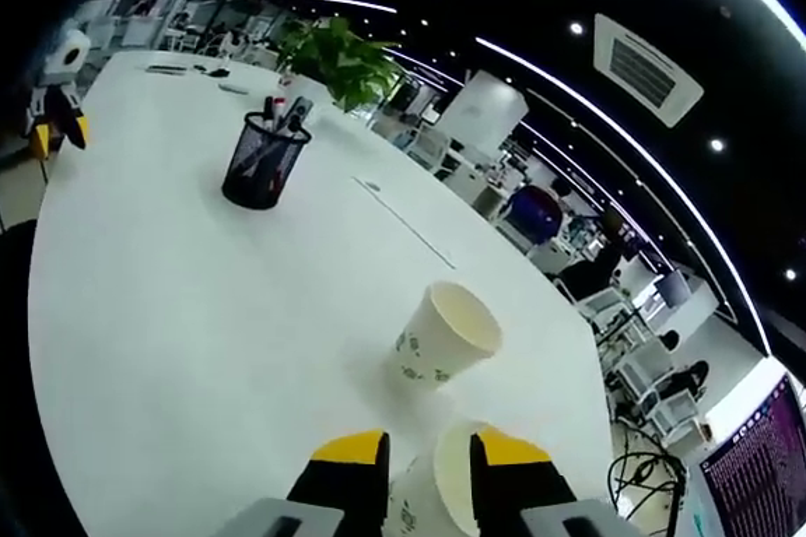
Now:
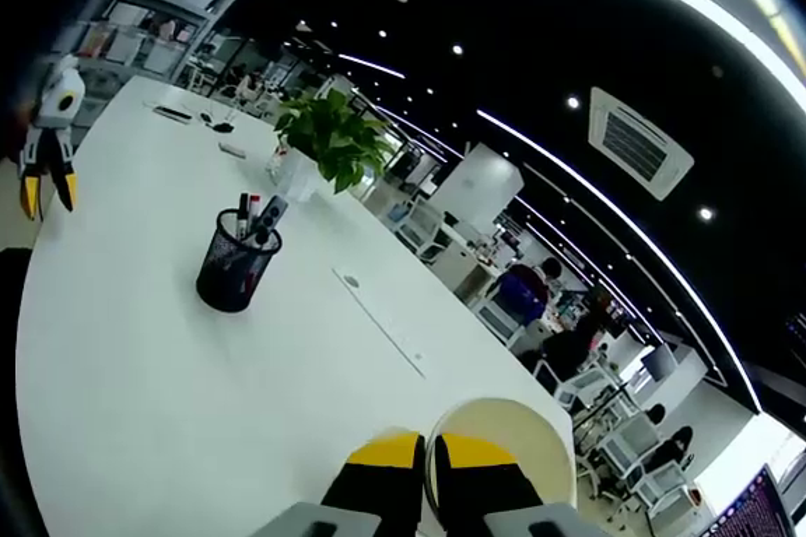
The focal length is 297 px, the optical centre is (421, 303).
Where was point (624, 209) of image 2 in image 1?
[633, 135]
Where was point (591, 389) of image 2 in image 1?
[605, 314]
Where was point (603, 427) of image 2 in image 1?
[617, 352]
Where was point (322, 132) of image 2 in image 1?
[327, 56]
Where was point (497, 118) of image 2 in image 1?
[497, 44]
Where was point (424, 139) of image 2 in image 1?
[422, 70]
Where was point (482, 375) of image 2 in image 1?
[507, 277]
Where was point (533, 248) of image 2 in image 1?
[541, 172]
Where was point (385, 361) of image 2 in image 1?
[416, 255]
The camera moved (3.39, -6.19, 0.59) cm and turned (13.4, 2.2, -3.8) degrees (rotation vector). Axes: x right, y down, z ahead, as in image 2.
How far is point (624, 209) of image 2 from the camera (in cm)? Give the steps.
Same point in image 1: (633, 135)
Lens distortion: too large to triangulate
Estimated depth ≈ 319.0 cm
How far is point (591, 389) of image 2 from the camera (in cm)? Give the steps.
Same point in image 1: (605, 314)
Lens distortion: too large to triangulate
Estimated depth ≈ 227.2 cm
